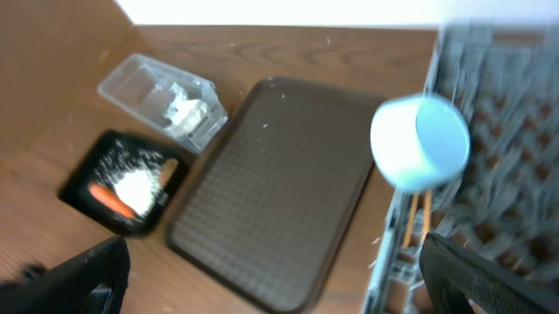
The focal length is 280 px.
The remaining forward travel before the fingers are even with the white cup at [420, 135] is 20.7 centimeters.
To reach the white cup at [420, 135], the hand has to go right.
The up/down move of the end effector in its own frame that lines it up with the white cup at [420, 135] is 3.2 centimeters down.
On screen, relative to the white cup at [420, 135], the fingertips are lower.
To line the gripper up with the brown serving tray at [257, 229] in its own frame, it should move 3.4 centimeters to the left and 23.5 centimeters down.
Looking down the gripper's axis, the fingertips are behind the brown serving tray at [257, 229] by 30.4 centimeters.
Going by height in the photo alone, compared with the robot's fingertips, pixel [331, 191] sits higher.
